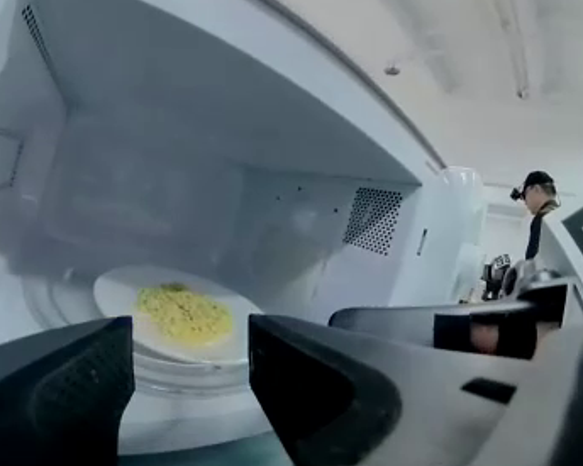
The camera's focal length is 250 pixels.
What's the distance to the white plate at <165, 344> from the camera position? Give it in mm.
about 150 millimeters
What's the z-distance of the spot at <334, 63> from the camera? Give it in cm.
about 12.3 centimeters
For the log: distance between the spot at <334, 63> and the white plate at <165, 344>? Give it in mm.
about 196 millimeters
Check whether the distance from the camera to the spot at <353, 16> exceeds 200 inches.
nope
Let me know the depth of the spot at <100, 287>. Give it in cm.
about 16.3 centimeters
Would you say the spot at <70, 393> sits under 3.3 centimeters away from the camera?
nope
